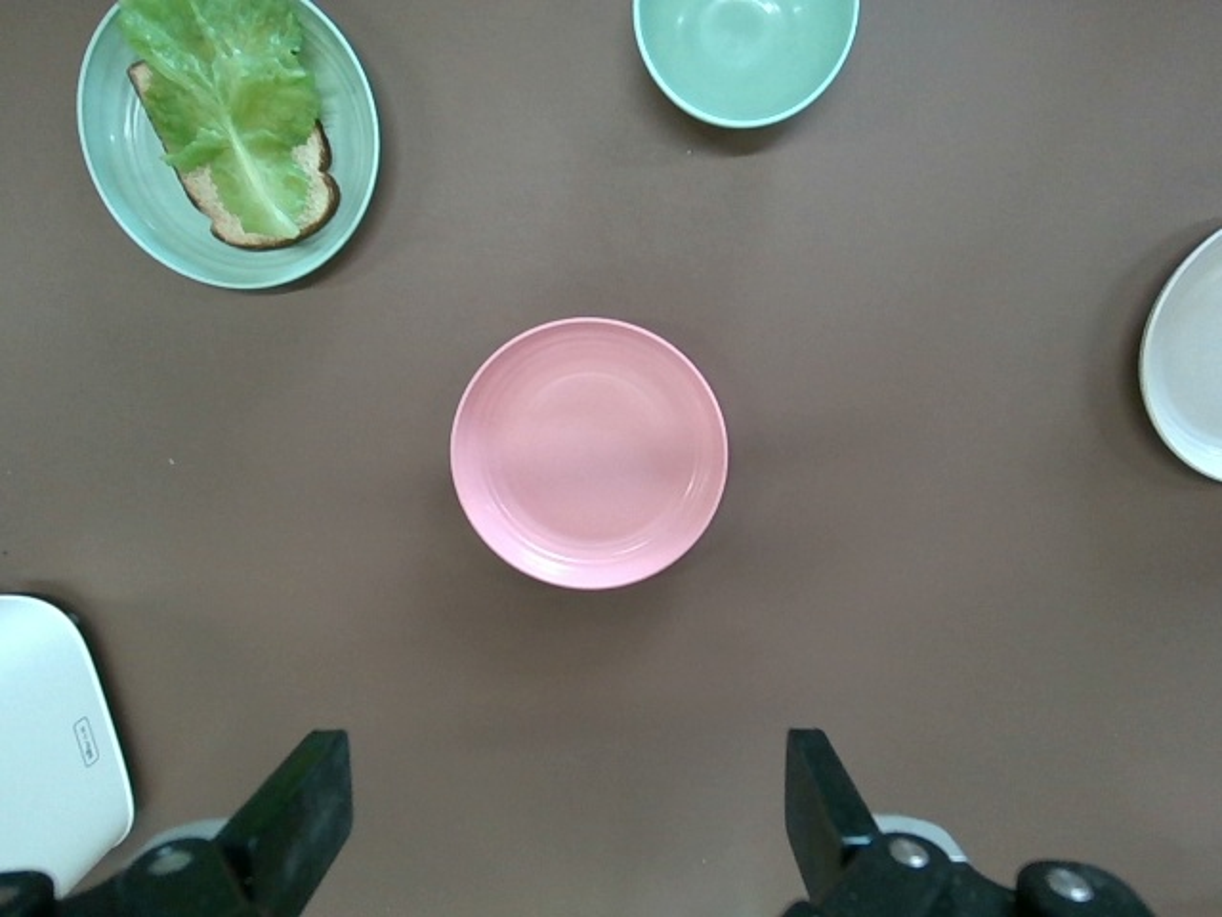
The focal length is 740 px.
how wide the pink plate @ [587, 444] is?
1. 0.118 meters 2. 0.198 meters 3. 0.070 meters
2.
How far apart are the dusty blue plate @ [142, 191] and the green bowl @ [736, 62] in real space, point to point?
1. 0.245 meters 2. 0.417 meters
2.
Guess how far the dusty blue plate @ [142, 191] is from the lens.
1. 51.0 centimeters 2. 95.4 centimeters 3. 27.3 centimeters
1.
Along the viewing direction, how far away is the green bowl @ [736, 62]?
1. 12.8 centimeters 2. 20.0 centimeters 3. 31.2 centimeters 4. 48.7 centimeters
4.
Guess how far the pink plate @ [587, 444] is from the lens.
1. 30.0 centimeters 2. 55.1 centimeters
2.
